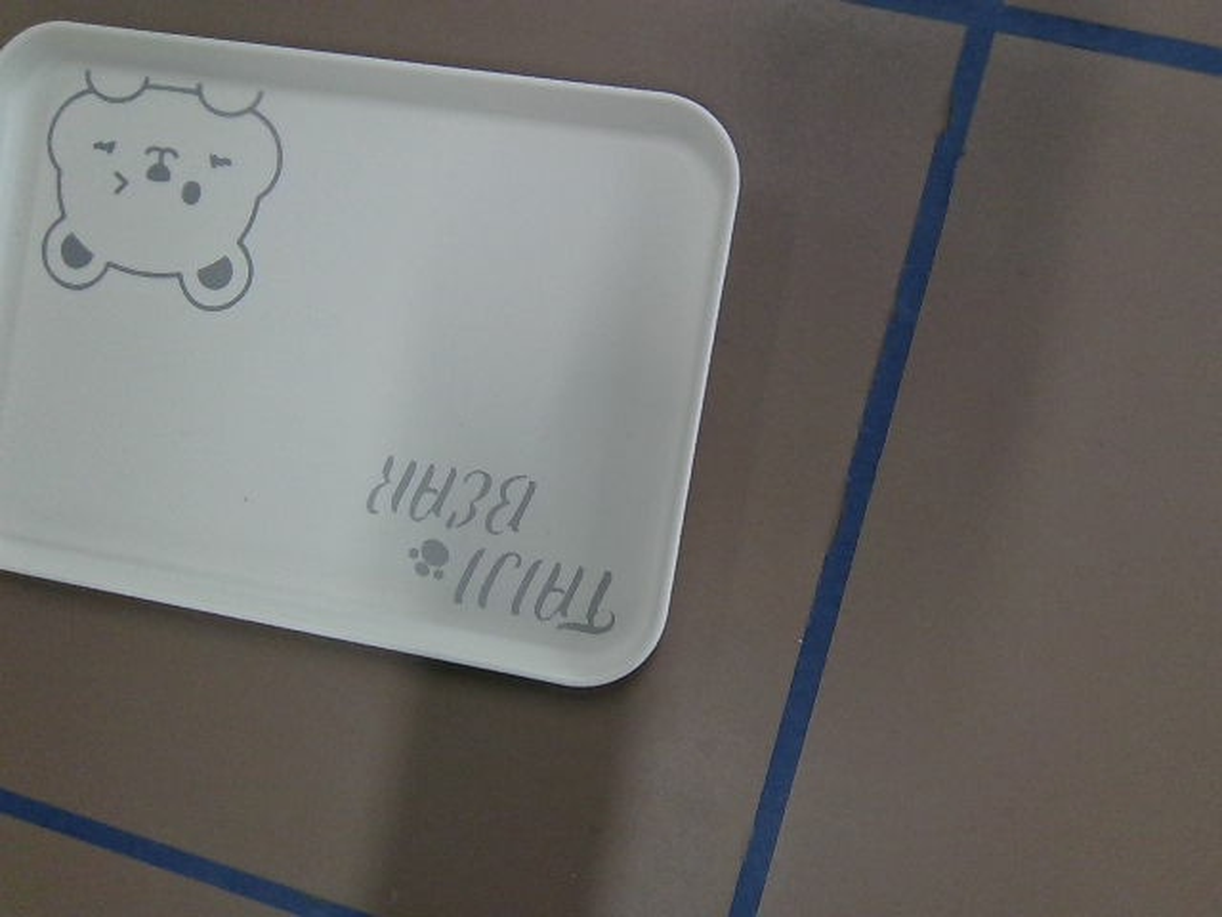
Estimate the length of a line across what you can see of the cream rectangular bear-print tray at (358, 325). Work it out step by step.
Actual size ≈ 22.5 cm
Opposite edges: (309, 630), (376, 61)
Size in the image = √((376 − 309)² + (630 − 61)²) = 573 px
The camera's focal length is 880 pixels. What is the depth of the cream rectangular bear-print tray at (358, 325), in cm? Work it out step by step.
Distance = focal length × actual size / size in the image = 880 × 22.5 / 573 = 34.6 cm
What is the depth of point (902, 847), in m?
0.328
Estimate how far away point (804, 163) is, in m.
0.331
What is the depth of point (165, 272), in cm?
36.0
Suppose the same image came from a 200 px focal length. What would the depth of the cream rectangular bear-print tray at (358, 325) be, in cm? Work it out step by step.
Distance = focal length × actual size / size in the image = 200 × 22.5 / 573 = 7.9 cm
